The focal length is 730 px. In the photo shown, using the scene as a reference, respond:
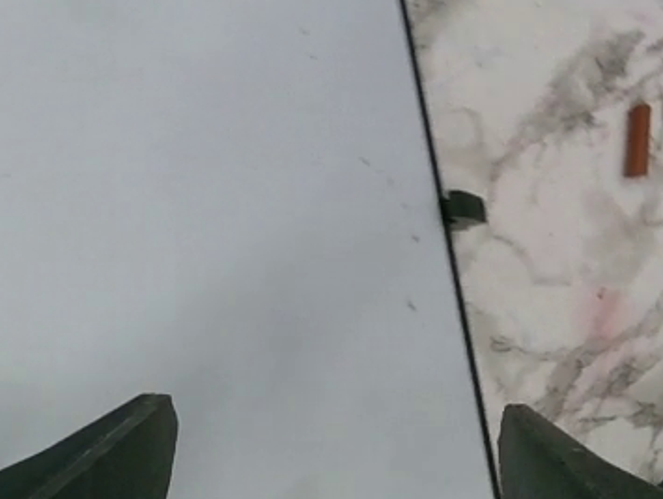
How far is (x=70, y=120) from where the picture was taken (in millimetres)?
222

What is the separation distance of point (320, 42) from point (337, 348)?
129 millimetres

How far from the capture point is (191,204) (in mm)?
246

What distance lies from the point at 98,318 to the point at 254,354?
0.06m

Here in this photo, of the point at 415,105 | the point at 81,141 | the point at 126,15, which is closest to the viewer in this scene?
the point at 81,141

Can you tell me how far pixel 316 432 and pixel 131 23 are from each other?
15.2 cm

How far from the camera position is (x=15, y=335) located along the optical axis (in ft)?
0.64

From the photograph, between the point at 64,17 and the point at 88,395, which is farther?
the point at 64,17

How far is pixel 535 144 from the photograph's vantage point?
0.40 metres

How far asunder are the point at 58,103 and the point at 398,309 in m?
0.15

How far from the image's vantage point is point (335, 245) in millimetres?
290

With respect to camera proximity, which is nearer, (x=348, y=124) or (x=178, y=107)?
(x=178, y=107)

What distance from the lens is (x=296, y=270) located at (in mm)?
272

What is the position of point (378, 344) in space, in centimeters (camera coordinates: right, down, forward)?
(1.9, 3.9, 29.4)

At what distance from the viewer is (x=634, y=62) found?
426mm

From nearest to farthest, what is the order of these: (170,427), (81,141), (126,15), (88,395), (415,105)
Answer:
(170,427), (88,395), (81,141), (126,15), (415,105)

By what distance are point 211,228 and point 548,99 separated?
9.23 inches

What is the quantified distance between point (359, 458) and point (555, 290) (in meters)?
0.17

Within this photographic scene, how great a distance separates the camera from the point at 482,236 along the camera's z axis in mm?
383

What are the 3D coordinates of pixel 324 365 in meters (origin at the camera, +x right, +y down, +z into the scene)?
(-0.003, 0.043, 0.271)

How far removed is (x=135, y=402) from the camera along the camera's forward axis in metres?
0.14

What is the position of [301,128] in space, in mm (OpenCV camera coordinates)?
(-11, -47, 294)

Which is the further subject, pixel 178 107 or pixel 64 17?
pixel 178 107
